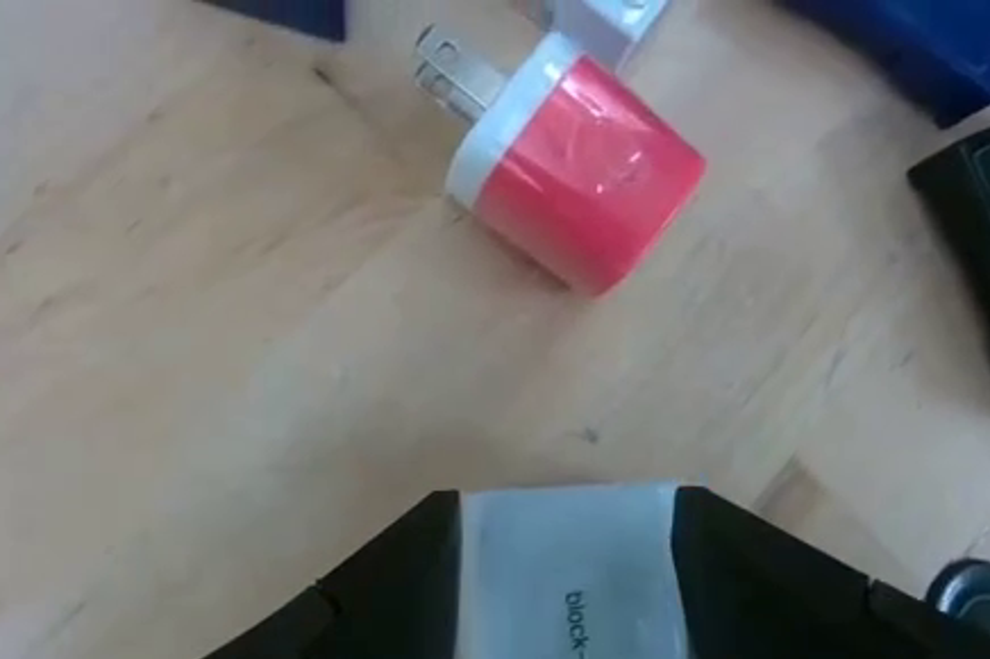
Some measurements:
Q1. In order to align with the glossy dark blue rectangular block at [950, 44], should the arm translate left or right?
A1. right

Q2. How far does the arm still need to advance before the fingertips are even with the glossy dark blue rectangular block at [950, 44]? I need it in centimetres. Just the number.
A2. 7.5

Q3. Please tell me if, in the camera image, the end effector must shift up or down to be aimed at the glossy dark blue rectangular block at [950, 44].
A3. up

